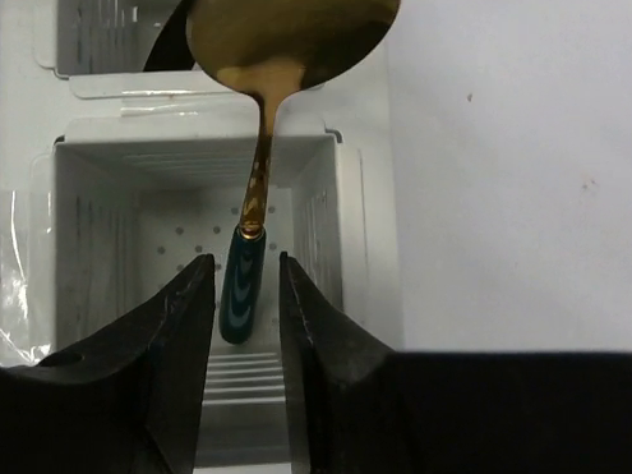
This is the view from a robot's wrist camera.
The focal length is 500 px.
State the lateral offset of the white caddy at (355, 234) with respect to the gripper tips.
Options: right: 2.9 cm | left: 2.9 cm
right: 2.9 cm

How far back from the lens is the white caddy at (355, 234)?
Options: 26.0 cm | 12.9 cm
12.9 cm

